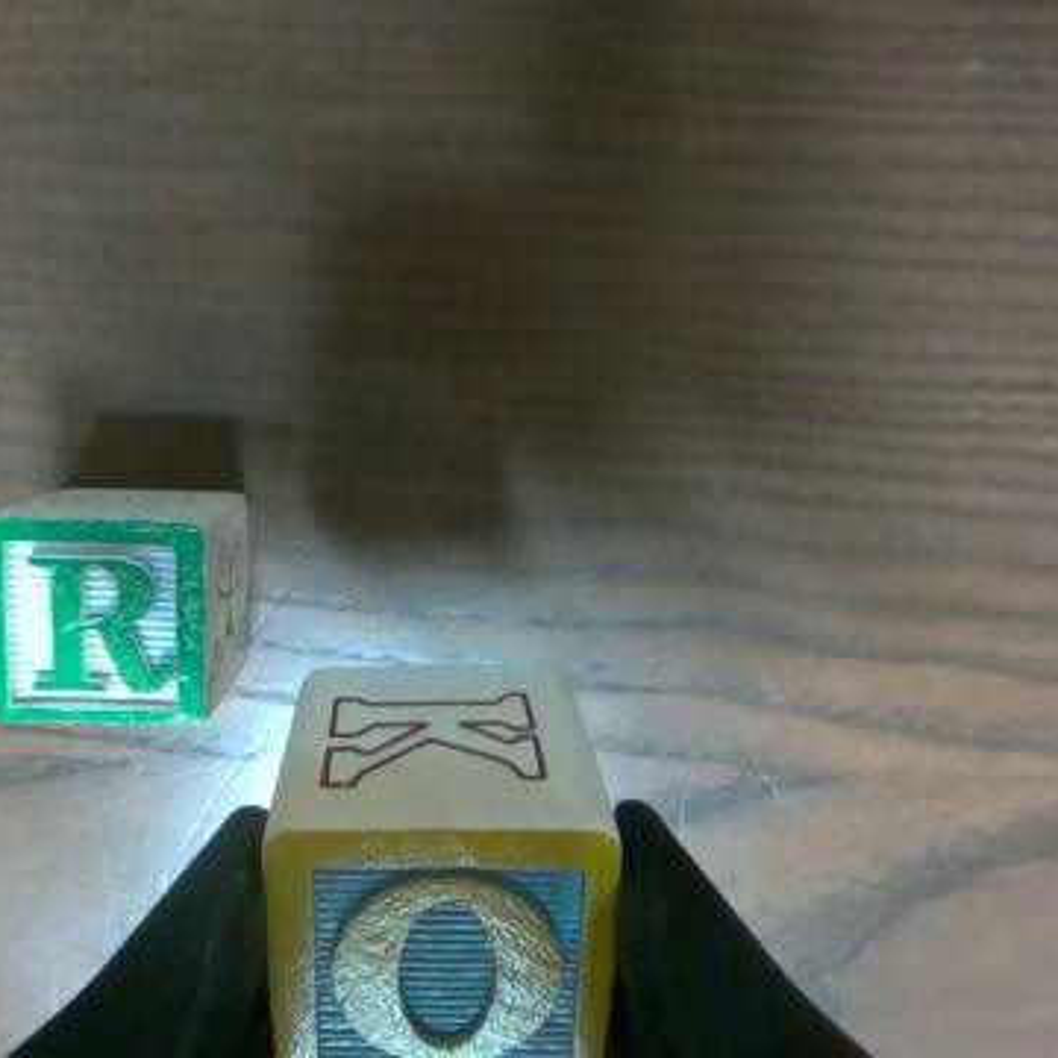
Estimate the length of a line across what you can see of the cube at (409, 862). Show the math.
True size ≈ 2.8 cm
Edge pixels: (263, 862), (618, 862)
Size in the image = 618 - 263 = 355 px
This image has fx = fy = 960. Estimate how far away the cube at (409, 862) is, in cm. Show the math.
Distance from the camera = focal length * true size / size in the image = 960 * 2.8 / 355 = 7.6 cm
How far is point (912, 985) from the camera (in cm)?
16.5
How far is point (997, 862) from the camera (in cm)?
16.1
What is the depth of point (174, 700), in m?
0.125
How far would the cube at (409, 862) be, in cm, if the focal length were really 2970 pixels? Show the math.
Distance from the camera = focal length * true size / size in the image = 2970 * 2.8 / 355 = 23.4 cm
